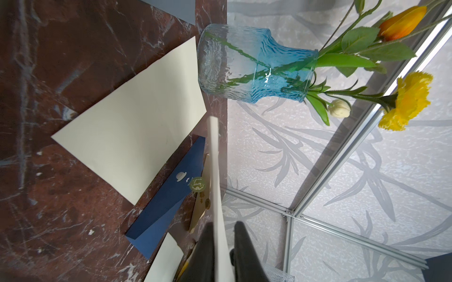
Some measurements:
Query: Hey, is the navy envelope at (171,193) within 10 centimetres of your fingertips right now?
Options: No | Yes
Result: No
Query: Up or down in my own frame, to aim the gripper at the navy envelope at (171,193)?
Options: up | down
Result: down
